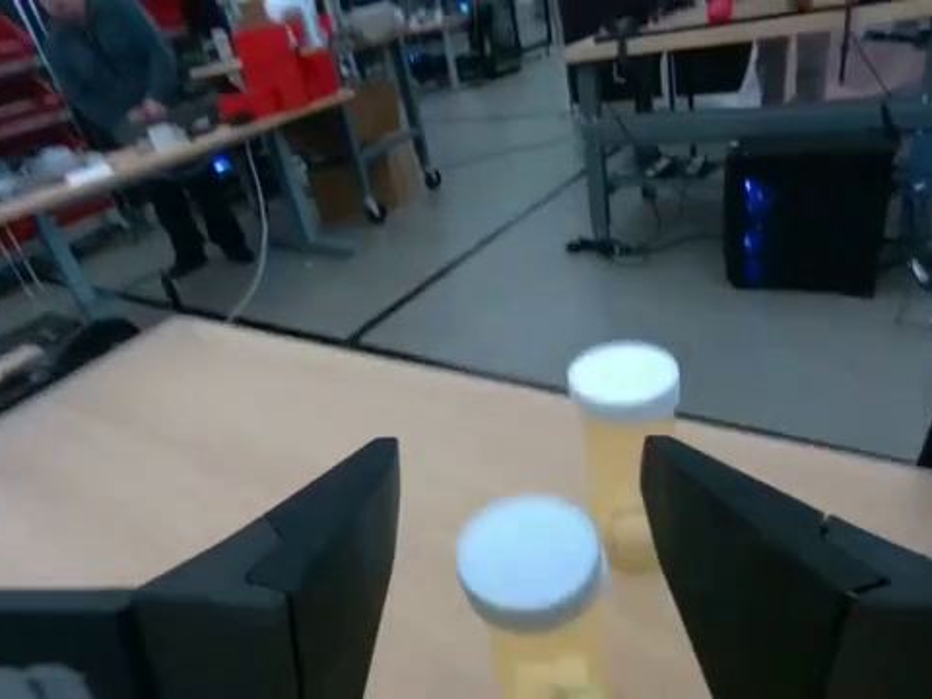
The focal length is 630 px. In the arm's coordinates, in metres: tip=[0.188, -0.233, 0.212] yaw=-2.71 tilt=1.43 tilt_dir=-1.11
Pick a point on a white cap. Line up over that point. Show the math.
White cap: at (527, 546)
Spot straight below the gripper: (536, 539)
Gap right in the image ≈ -0.002 m
Gap up in the image ≈ -0.001 m
Image right, in the arm's axes = (cos(yaw), sin(yaw)) = (cos(-2.71), sin(-2.71)) = (-0.908, -0.418)
Image up, in the arm's axes = (-sin(yaw), cos(yaw)) = (0.418, -0.908)
Move = gap right × image right + gap up × image up = -0.002 × (-0.908, -0.418) + (-0.001) × (0.418, -0.908) = (0.001, 0.002) m
New position = tip + move = (0.188, -0.233) + (0.001, 0.002) = (0.189, -0.231) m
Length of the move = √(0.001² + 0.002²) = 0.002 m
Lined up before moving (within 0.02 m)? 0.002 < 0.02, so yes
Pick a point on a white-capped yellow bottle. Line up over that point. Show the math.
White-capped yellow bottle: at (622, 375)
Spot straight below the gripper: (536, 539)
Gap right in the image ≈ 0.026 m
Gap up in the image ≈ 0.044 m
Image right, in the arm's axes = (cos(yaw), sin(yaw)) = (cos(-2.71), sin(-2.71)) = (-0.908, -0.418)
Image up, in the arm's axes = (-sin(yaw), cos(yaw)) = (0.418, -0.908)
Move = gap right × image right + gap up × image up = 0.026 × (-0.908, -0.418) + 0.044 × (0.418, -0.908) = (-0.005, -0.051) m
New position = tip + move = (0.188, -0.233) + (-0.005, -0.051) = (0.183, -0.284) m
Length of the move = √((-0.005)² + (-0.051)²) = 0.051 m
Lined up before moving (within 0.02 m)? 0.051 ≥ 0.02, so no
